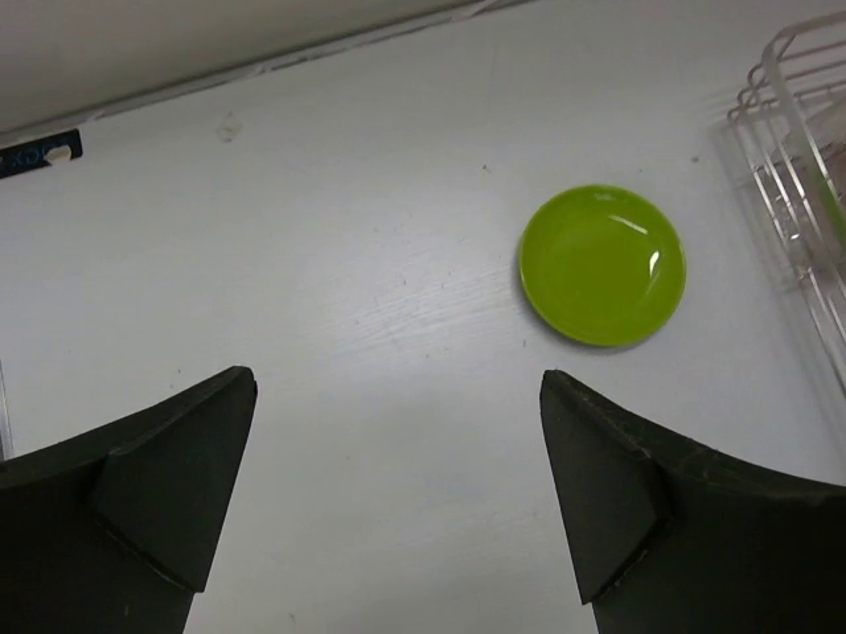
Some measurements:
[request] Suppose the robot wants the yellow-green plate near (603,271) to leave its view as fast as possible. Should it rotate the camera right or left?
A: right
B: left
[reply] B
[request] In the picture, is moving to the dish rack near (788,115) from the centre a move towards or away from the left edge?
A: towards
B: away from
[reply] B
